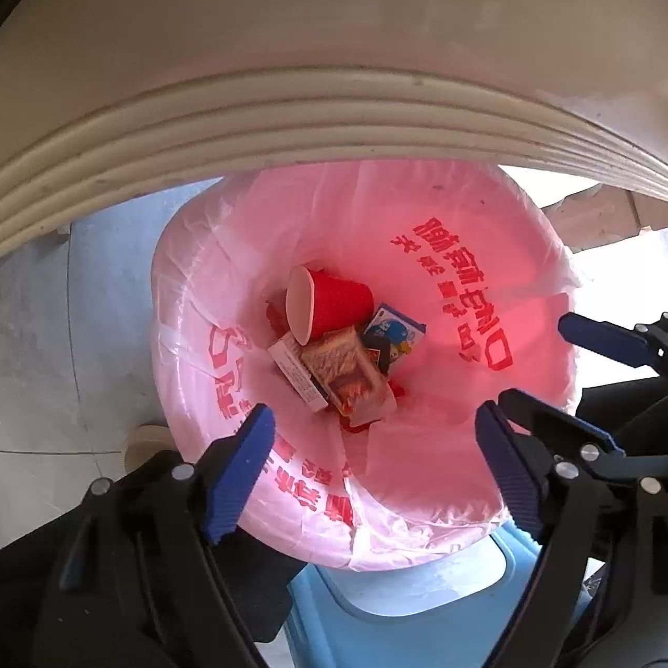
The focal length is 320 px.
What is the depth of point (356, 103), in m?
0.045
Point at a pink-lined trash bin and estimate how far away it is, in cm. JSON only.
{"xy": [448, 243], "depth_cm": 26.0}
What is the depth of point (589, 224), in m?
0.284
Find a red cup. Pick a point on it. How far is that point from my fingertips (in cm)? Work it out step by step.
Where the fingertips would meet: at (377, 409), depth ≈ 13.1 cm
Red cup: at (321, 304), depth ≈ 32.3 cm
Ahead = object depth − fingertip depth = 32.3 − 13.1 = 19.2 cm
Right of the fingertips ≈ -5.8 cm
Down from the fingertips ≈ -5.6 cm
Straight-line distance = √(ahead² + right² + down²) = √(19.2² + (-5.8)² + (-5.6)²) = 20.8 cm
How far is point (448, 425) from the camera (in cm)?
27.2
